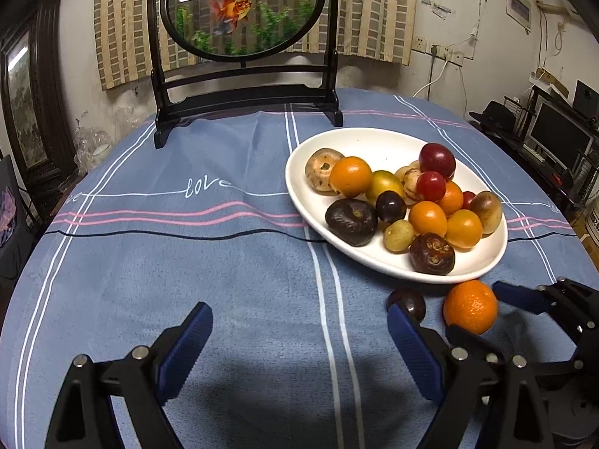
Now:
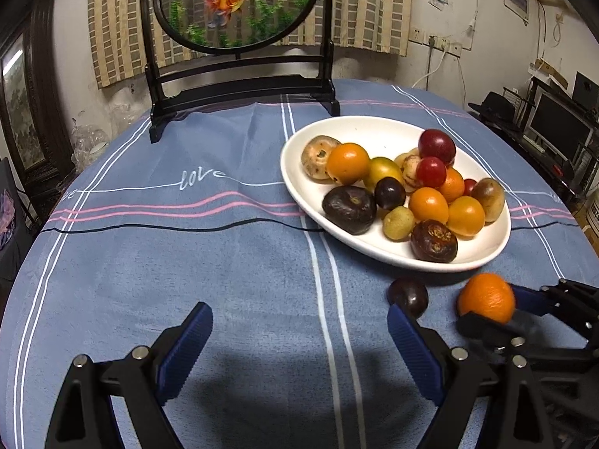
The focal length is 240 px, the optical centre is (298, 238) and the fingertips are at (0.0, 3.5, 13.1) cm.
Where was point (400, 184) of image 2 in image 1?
[401, 198]
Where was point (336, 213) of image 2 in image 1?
[339, 226]
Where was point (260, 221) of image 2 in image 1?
[265, 232]
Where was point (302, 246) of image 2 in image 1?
[305, 257]
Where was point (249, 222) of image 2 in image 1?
[254, 232]
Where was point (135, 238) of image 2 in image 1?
[140, 244]
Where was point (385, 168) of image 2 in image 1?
[386, 181]
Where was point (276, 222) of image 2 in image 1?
[281, 233]
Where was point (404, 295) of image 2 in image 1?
[403, 305]
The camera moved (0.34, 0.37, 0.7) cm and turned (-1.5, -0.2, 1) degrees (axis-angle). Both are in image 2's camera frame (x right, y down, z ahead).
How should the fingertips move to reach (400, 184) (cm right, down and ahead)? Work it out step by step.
In image 1: (401, 198)
Lens distortion: small
Corrected for the turn = (401, 198) rotated by (1.5, 0.2, -1) degrees = (402, 190)
Disparity in y = 190 - 184 = 6 px, too small to triangulate
Estimated depth ≈ 18.4 cm
Right of the camera ≈ 8.5 cm
Down from the camera ≈ -4.5 cm
From the fingertips = (right, down, depth) - fingertips = (8.5, -4.5, 18.4) - (0.0, 3.5, 13.1) = (8.5, -8.0, 5.3) cm
Between the fingers? no
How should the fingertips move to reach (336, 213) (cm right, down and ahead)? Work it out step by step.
In image 1: (339, 226)
Lens distortion: small
Corrected for the turn = (339, 226) rotated by (1.5, 0.2, -1) degrees = (340, 219)
Disparity in y = 219 - 213 = 6 px, too small to triangulate
Estimated depth ≈ 18.1 cm
Right of the camera = (x - centre x) × depth / focal length = (336 - 298) × 18.1 / 240 = 2.9 cm
Down from the camera = (y - centre y) × depth / focal length = (213 - 238) × 18.1 / 240 = -1.9 cm
From the fingertips = (right, down, depth) - fingertips = (2.9, -1.9, 18.1) - (0.0, 3.5, 13.1) = (2.9, -5.4, 5.0) cm
Between the fingers? no
